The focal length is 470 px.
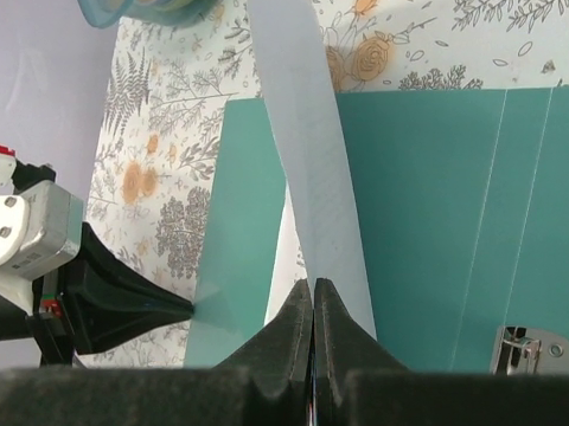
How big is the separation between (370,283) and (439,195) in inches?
2.46

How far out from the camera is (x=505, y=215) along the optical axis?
0.674ft

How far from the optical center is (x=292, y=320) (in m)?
0.105

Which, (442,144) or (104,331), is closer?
(442,144)

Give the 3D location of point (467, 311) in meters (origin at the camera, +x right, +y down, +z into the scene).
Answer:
(0.087, 0.047, 0.213)

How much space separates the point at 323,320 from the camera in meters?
0.104

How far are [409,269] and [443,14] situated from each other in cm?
13.6

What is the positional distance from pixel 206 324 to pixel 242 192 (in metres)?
0.111

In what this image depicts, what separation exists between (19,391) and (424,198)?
0.225 metres

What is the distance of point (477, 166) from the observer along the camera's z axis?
0.718 feet

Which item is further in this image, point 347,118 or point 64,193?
point 347,118

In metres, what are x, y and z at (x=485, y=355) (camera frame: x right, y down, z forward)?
(0.092, 0.065, 0.204)

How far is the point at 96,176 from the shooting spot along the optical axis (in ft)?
1.925

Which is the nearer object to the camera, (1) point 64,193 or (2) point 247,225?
(1) point 64,193

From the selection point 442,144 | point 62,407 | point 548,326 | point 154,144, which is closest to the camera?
point 62,407

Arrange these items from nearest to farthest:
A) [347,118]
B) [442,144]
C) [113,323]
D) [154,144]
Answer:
[442,144] < [347,118] < [113,323] < [154,144]

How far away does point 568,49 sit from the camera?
19.4cm

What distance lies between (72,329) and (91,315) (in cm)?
2.2

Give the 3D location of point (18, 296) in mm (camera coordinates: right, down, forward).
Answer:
(-147, 46, 265)

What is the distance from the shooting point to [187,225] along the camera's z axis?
1.353 feet

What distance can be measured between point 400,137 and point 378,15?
0.079 meters

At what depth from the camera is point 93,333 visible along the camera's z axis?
0.342 metres

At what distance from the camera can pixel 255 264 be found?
336mm
